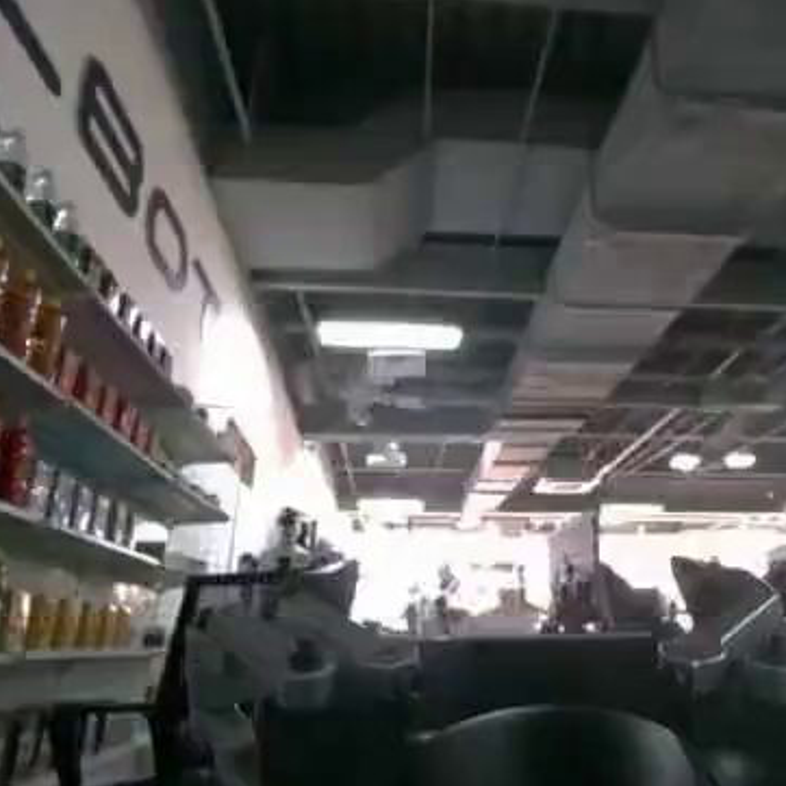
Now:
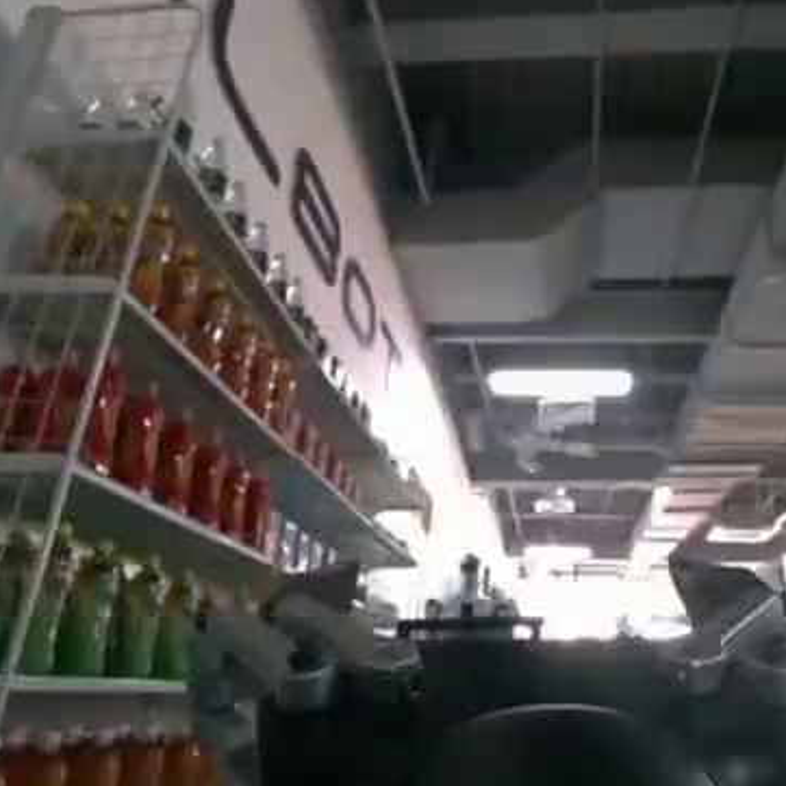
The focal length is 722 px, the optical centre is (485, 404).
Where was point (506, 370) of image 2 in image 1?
[336, 320]
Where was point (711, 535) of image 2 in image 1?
[537, 487]
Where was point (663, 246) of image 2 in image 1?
[493, 202]
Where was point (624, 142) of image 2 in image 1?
[458, 92]
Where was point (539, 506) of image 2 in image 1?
[371, 460]
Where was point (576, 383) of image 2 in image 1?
[407, 336]
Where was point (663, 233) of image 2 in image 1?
[493, 188]
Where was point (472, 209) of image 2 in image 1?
[295, 146]
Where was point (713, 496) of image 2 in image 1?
[539, 450]
